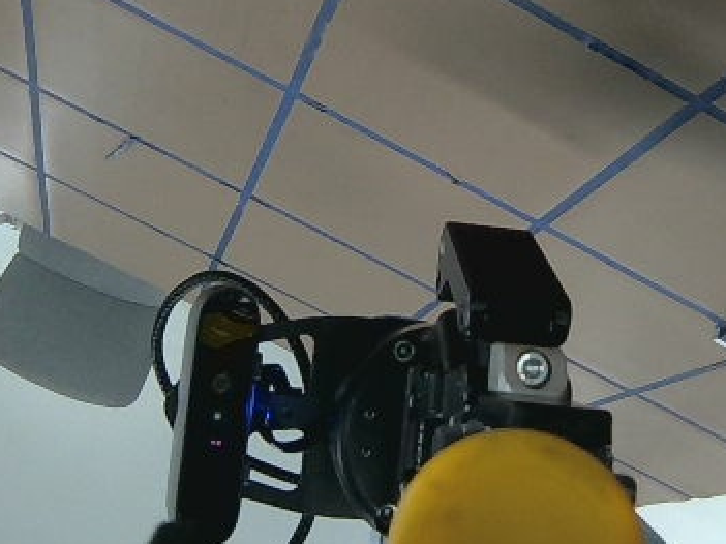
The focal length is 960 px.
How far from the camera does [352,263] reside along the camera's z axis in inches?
41.05

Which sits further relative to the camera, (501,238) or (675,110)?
(675,110)

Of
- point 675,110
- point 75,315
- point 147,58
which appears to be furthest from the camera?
point 75,315

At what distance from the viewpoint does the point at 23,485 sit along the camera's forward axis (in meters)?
2.175

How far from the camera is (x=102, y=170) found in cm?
109.2

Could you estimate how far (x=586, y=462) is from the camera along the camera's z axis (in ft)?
0.831

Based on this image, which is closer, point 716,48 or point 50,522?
point 716,48

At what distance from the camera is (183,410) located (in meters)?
0.352

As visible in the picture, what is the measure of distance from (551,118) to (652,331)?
31.1 centimetres

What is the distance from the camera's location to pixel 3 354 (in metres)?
2.116

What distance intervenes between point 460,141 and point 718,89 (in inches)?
8.86

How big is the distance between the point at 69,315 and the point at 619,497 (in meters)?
2.032

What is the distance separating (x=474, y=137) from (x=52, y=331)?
161.3 centimetres

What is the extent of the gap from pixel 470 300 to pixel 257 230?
0.756 metres

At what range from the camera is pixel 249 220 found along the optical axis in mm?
1053

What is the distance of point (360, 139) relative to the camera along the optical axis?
0.807 m

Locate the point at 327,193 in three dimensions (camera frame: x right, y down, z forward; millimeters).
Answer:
(-33, -75, 919)

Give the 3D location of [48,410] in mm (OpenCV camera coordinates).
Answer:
(-694, 304, 2206)

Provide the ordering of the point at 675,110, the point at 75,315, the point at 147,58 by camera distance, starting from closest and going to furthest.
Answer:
1. the point at 675,110
2. the point at 147,58
3. the point at 75,315

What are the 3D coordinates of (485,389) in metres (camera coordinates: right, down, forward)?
(0.040, 0.038, 0.314)

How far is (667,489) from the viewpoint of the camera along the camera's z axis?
127.9cm

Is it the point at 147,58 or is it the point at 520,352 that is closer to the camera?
the point at 520,352

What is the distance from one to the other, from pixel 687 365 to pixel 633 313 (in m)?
0.095
